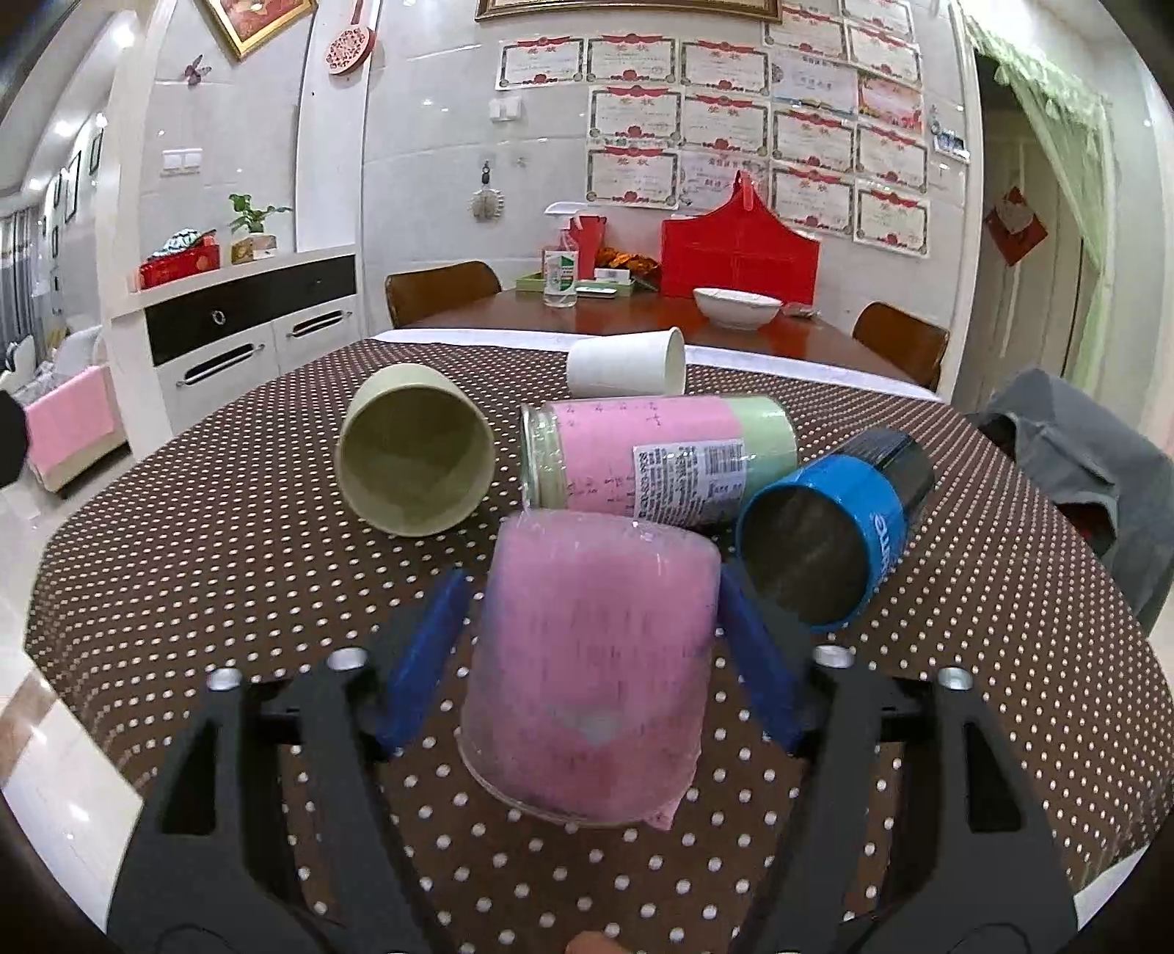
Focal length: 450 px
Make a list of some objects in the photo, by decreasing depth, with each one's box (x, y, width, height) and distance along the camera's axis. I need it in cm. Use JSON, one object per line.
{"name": "white cabinet", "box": [271, 296, 90, 78], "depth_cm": 121.7}
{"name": "red box", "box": [660, 172, 160, 133], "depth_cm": 101.6}
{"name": "green potted plant", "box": [229, 194, 63, 70], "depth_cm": 95.9}
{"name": "brown chair", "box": [385, 261, 116, 66], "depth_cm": 86.2}
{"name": "clear pump bottle", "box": [542, 202, 47, 106], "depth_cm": 83.1}
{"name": "brown chair", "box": [853, 302, 96, 88], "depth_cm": 77.8}
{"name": "white bowl", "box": [693, 288, 89, 42], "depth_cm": 74.1}
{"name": "white paper cup", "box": [566, 327, 120, 71], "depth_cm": 33.7}
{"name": "beige cup", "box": [335, 363, 160, 174], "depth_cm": 24.4}
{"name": "blue and black cup", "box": [735, 429, 200, 203], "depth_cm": 16.8}

